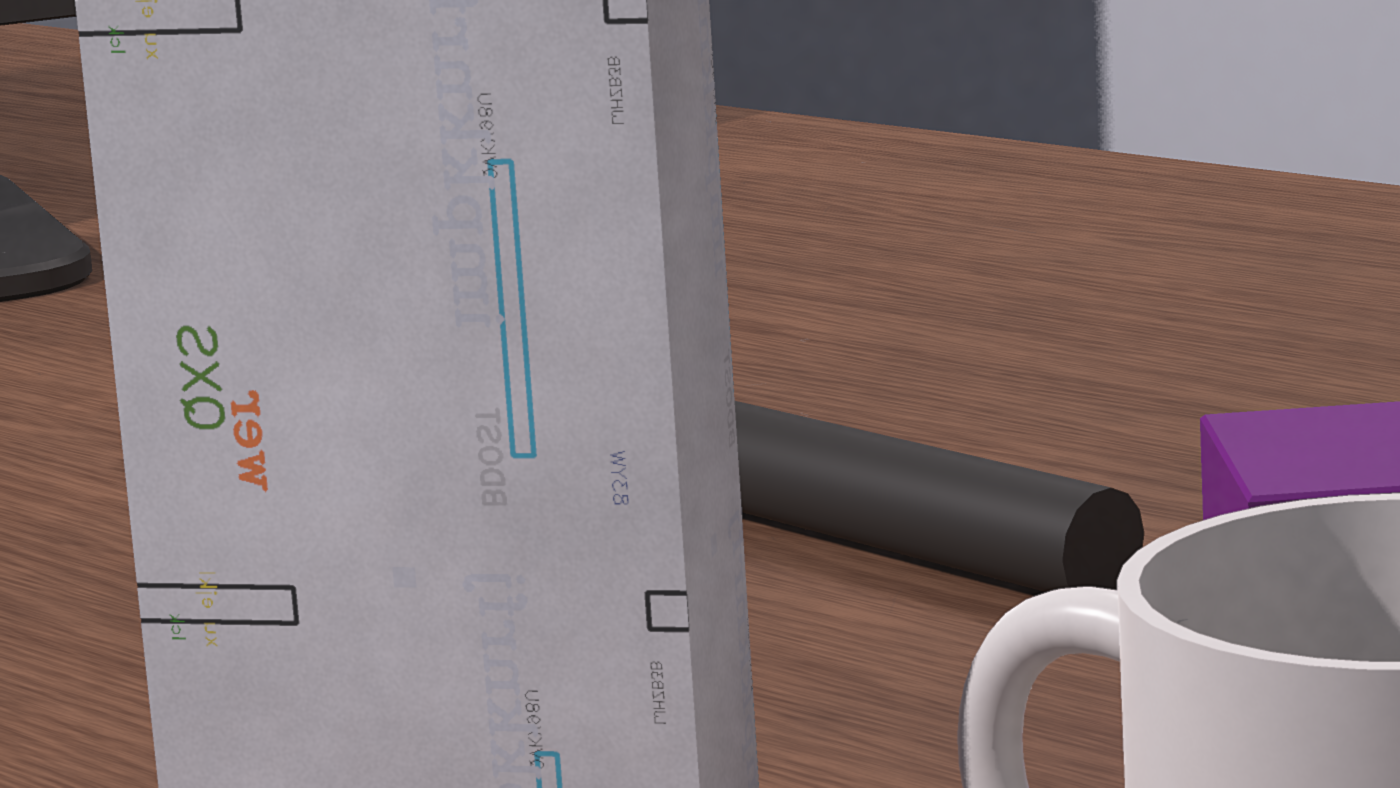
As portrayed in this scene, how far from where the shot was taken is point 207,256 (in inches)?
22.74

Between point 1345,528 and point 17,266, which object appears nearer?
point 1345,528

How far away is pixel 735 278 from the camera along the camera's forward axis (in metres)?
1.12

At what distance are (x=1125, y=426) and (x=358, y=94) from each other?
0.41 meters

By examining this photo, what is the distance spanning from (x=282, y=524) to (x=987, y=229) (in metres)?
0.60

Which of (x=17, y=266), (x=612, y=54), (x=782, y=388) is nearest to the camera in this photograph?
(x=612, y=54)

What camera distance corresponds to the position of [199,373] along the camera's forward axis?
0.58 meters

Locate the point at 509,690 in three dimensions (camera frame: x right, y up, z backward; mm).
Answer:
(-29, -45, -585)

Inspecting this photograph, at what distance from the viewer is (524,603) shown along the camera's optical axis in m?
0.58

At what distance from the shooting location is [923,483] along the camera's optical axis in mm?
825

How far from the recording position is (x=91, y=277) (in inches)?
46.25

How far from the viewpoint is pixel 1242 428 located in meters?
0.72

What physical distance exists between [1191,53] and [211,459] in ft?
3.04

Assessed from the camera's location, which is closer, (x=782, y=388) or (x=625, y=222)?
(x=625, y=222)

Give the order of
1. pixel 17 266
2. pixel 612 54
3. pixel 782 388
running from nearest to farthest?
pixel 612 54
pixel 782 388
pixel 17 266

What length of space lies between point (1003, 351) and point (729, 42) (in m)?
0.64

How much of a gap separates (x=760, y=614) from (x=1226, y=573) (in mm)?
253

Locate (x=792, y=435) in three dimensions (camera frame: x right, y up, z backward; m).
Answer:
(0.021, -0.009, -0.859)

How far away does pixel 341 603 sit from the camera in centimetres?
58.7

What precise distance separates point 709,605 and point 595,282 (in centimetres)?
5.7

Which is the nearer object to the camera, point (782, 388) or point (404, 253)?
point (404, 253)

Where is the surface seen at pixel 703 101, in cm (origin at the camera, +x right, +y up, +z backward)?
(0.1, 4.4, -58.3)

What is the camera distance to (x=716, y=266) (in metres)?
0.59
